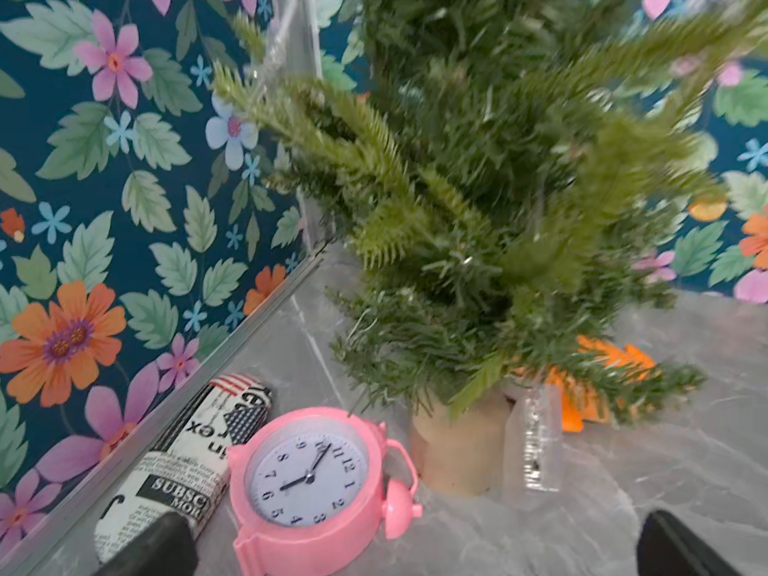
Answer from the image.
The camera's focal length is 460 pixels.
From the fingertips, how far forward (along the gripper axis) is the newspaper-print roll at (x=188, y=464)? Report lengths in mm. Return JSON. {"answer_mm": 171}
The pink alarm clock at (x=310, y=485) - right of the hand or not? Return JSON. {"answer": false}
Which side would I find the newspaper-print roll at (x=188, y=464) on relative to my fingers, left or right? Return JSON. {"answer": "left"}
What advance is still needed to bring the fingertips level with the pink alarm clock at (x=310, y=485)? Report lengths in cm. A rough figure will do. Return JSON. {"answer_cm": 16}
